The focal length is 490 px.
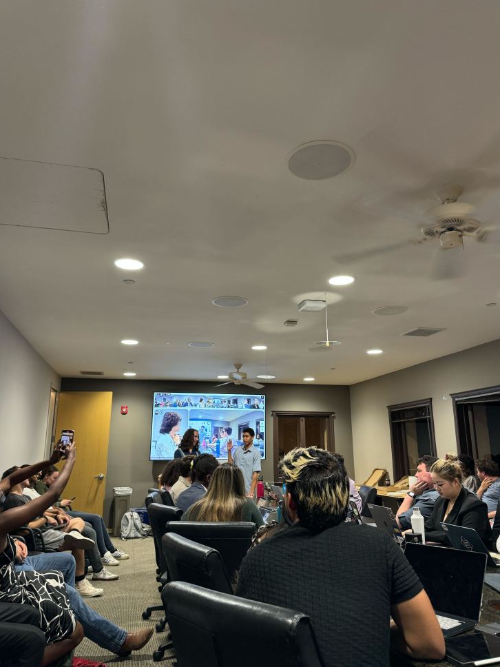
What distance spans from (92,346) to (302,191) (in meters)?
4.61

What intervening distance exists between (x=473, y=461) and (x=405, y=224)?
13.7 feet

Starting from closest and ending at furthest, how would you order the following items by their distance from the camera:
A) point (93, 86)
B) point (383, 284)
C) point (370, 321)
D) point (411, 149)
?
point (93, 86) < point (411, 149) < point (383, 284) < point (370, 321)

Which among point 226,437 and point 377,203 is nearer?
point 377,203

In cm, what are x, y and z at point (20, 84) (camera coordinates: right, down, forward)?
(-89, -97, 191)

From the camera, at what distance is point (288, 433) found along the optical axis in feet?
33.1

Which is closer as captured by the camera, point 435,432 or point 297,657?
point 297,657

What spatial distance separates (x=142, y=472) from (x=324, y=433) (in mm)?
3742

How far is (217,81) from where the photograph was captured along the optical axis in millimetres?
1888

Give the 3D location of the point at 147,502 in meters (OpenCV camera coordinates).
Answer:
(-0.87, 1.45, 4.17)

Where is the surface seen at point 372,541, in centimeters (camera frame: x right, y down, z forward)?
(31, 52, 122)

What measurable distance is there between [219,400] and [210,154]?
7387 millimetres

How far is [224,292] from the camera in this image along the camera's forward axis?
433 cm

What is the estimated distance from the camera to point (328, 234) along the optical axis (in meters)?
3.19

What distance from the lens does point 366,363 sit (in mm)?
7759

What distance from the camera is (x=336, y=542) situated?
1219 millimetres

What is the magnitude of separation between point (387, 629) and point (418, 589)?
5.0 inches

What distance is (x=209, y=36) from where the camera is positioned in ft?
5.53

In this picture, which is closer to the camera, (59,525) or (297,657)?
(297,657)

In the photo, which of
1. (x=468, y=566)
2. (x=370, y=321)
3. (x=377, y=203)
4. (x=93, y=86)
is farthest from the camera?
(x=370, y=321)

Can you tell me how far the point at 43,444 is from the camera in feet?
24.7

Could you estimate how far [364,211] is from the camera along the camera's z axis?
289cm

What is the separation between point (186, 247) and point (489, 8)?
87.1 inches
